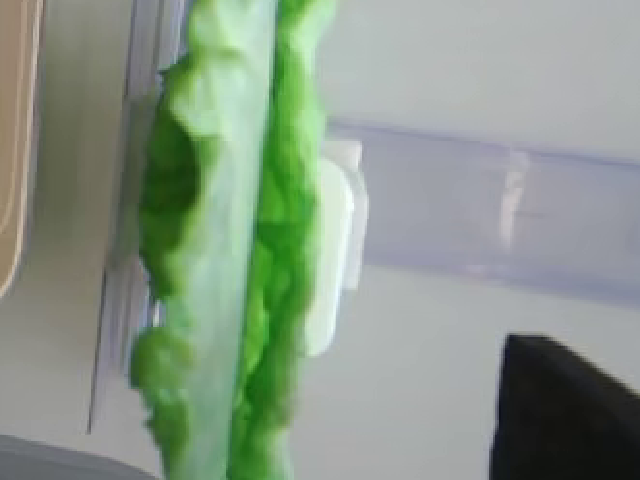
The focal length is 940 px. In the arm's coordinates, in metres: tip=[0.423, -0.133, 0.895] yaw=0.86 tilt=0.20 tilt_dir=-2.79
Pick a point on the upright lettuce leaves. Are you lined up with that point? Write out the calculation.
Upright lettuce leaves: at (229, 271)
Spot straight below the gripper: (203, 398)
Error right in the image ~ 0.004 m
Error up in the image ~ 0.019 m
Image right, in the arm's axes = (cos(yaw), sin(yaw)) = (cos(0.86), sin(0.86)) = (0.652, 0.758)
Image up, in the arm's axes = (-sin(yaw), cos(yaw)) = (-0.758, 0.652)
Move = error right * image right + error up * image up = 0.004 * (0.652, 0.758) + 0.019 * (-0.758, 0.652) = (-0.012, 0.015) m
New position = tip + move = (0.423, -0.133) + (-0.012, 0.015) = (0.411, -0.118) m
Length of the move = sqrt((-0.012)**2 + 0.015**2) = 0.019 m
Lined up (within 0.02 m)? 0.019 < 0.02, so yes
